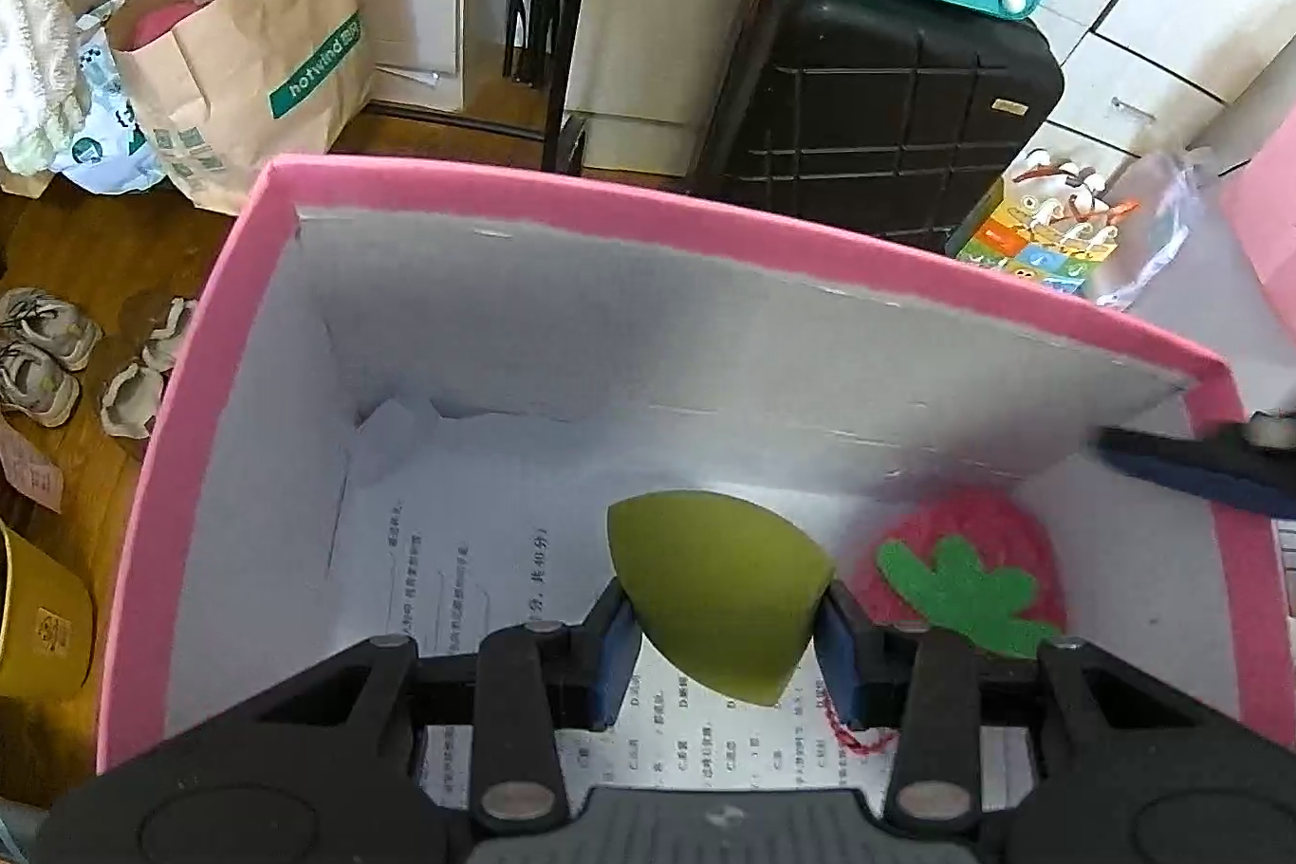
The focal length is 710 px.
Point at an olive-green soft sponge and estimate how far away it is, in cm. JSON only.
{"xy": [717, 592], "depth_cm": 13.4}
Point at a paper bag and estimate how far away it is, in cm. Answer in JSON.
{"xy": [242, 65], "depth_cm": 55.3}
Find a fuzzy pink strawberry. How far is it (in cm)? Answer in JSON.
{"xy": [979, 566], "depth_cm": 18.3}
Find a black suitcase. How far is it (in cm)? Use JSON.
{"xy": [889, 94], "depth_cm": 67.5}
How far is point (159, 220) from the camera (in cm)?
83.8
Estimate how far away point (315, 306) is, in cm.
11.9
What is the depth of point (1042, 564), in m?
0.189
